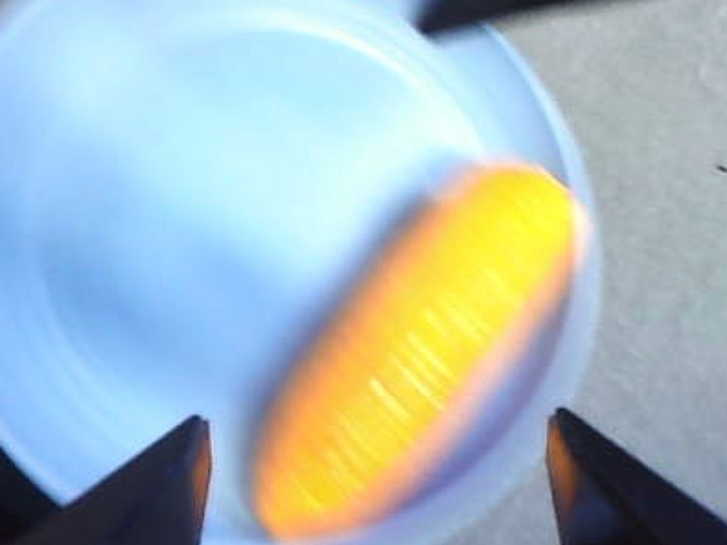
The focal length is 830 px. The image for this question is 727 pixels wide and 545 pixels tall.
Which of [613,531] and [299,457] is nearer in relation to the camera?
[613,531]

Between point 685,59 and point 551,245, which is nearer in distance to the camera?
point 551,245

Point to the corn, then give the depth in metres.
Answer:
(415,347), 0.261 metres

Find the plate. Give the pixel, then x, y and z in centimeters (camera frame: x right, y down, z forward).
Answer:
(150, 179), at (-7.0, -3.0, 27.3)

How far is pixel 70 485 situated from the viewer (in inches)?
9.41

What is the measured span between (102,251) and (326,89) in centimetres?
9.4

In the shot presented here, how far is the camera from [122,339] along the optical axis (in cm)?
26.5

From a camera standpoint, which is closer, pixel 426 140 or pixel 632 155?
pixel 426 140

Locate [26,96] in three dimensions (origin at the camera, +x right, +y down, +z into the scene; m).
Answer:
(-0.105, -0.055, 0.263)

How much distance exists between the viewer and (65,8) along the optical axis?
0.870ft

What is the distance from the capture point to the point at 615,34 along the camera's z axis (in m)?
0.392

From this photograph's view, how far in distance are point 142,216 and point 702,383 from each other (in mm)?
237

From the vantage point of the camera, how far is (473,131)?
0.308 meters

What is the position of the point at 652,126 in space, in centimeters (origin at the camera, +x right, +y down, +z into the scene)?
(13.3, -6.8, 38.1)

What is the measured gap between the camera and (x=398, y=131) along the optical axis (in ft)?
0.980

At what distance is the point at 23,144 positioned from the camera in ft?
0.863

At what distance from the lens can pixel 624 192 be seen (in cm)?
37.0

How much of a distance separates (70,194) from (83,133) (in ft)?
0.068
